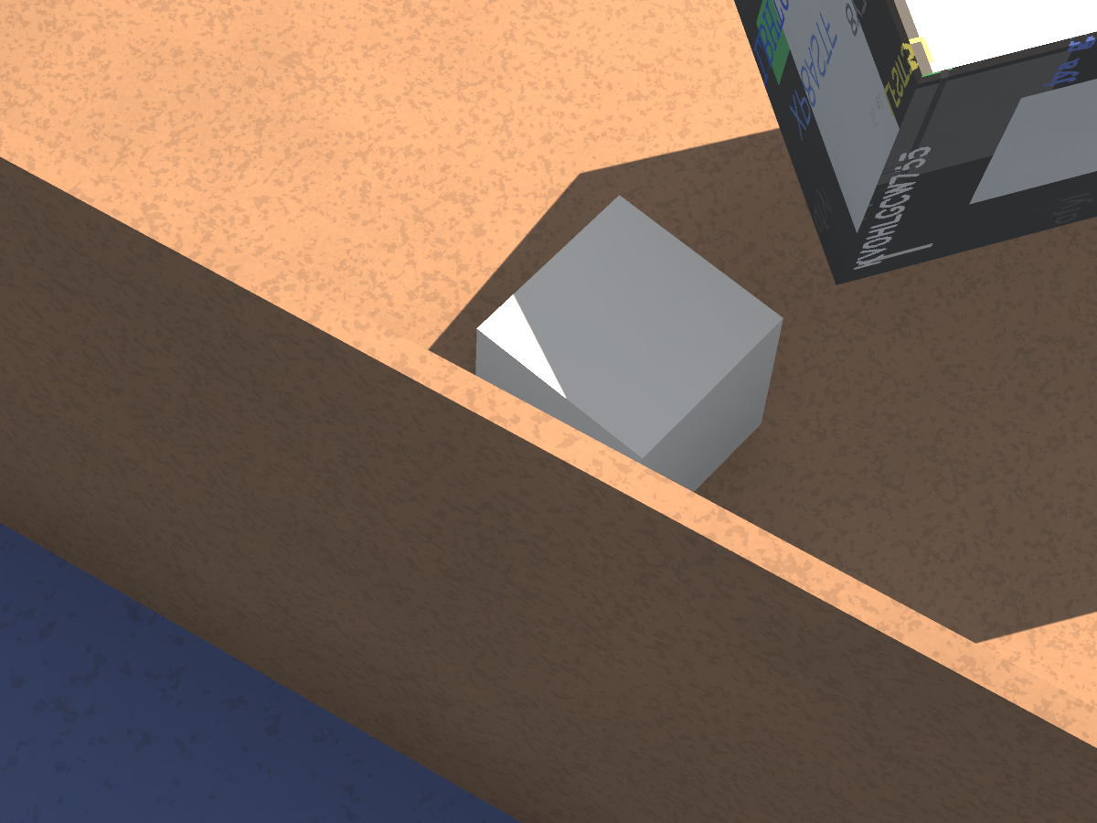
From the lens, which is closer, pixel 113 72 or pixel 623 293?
pixel 623 293

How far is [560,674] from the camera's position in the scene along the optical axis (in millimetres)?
380

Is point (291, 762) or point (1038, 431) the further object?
point (1038, 431)

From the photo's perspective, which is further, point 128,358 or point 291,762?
point 291,762

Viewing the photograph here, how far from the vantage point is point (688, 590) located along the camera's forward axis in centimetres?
33.9

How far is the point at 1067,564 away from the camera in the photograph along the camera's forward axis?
457mm

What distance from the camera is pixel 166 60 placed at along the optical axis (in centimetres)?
50.0

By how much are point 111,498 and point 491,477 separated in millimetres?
97

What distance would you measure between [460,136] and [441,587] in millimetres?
136

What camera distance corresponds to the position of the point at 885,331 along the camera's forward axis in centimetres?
47.7

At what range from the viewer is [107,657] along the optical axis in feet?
1.46

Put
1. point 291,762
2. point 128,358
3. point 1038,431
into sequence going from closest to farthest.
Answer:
point 128,358 < point 291,762 < point 1038,431

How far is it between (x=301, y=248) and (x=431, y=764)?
9.7 cm

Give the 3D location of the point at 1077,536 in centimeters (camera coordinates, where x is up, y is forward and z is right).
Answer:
(-2.0, 45.9, 8.7)

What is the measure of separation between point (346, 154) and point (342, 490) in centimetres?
13.2

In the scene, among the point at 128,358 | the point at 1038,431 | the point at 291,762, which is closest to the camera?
the point at 128,358

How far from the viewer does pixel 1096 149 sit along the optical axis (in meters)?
0.42

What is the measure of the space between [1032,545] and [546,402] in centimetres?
8.6

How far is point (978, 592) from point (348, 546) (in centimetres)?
11.9

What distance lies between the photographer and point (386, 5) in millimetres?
507

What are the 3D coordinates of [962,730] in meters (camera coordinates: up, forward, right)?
(-0.037, 0.329, 0.049)

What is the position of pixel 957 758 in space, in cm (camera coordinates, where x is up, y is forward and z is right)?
(-4.2, 33.5, 4.9)

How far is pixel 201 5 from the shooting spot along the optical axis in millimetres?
506
